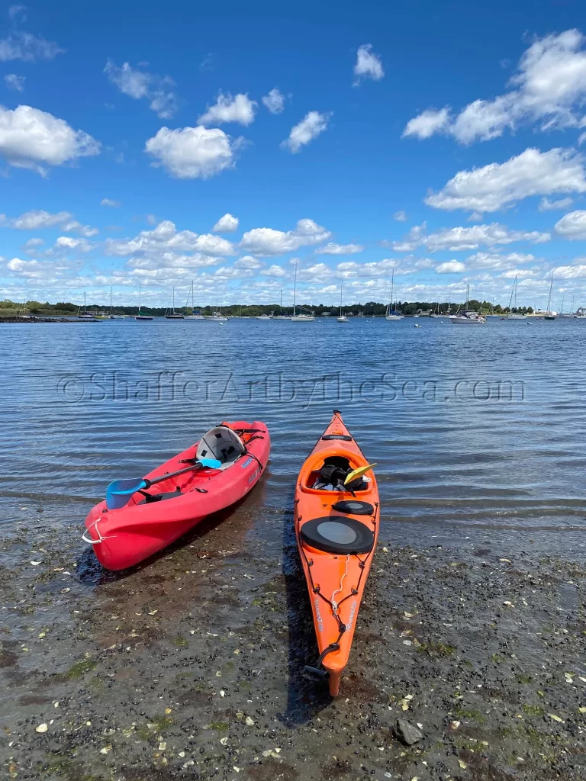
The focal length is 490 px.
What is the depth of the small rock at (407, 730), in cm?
409.0
